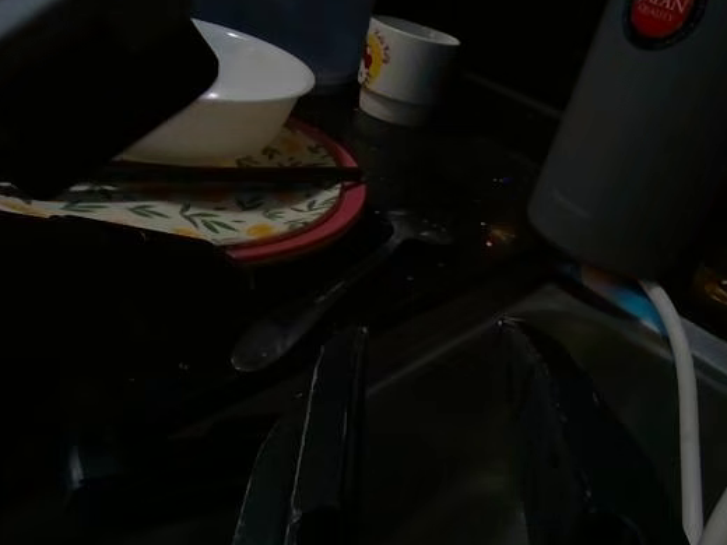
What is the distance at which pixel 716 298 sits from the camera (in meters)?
0.369

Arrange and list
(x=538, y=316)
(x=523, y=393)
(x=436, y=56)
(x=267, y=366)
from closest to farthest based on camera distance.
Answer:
(x=523, y=393)
(x=267, y=366)
(x=538, y=316)
(x=436, y=56)

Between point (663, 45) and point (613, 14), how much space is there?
43 mm

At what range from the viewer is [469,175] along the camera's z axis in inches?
17.84

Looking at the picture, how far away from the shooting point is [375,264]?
0.944 ft

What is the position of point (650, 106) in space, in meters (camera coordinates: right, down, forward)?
(0.164, -0.095, 0.309)

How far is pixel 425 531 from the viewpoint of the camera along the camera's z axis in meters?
0.392

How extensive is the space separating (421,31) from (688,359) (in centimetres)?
37.5

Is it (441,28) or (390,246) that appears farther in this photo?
(441,28)

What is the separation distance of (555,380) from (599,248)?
0.986ft

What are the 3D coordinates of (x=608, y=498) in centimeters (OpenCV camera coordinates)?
(2.9, 2.6, 6.5)

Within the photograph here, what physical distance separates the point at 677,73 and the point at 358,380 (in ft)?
0.978

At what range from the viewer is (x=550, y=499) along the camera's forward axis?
0.073 metres

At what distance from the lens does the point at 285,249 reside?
0.813 feet

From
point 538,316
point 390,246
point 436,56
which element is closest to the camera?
point 390,246

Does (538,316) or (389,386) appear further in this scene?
(538,316)

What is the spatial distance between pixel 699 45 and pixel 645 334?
7.09 inches

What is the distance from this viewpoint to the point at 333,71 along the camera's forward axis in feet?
1.754

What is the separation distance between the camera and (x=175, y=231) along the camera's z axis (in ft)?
0.804

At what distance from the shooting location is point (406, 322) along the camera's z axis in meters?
0.285

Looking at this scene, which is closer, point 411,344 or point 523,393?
point 523,393

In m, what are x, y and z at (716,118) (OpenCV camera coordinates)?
(0.196, -0.086, 0.300)

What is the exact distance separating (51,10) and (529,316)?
1.075ft
